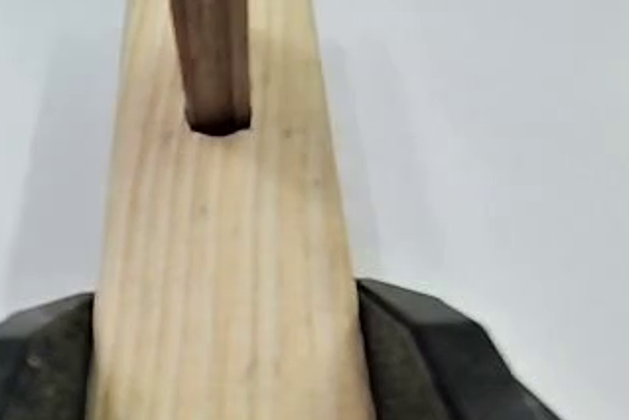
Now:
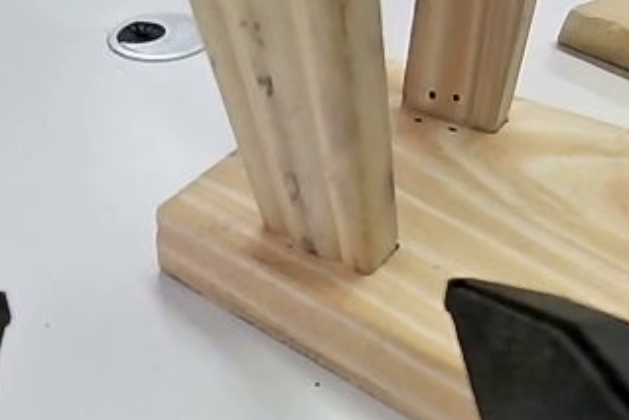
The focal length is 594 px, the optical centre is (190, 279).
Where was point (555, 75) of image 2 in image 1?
out of view
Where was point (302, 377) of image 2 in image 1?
out of view
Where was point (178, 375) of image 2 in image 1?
out of view
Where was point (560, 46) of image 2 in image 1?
out of view
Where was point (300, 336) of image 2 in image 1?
out of view
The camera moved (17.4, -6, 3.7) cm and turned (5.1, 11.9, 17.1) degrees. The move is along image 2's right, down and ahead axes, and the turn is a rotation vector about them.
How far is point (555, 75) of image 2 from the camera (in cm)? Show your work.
Match in image 1: out of view, so can't triangulate
Estimated depth ≈ 30.0 cm
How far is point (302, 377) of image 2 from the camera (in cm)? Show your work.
Match in image 1: out of view, so can't triangulate
Estimated depth ≈ 18.3 cm
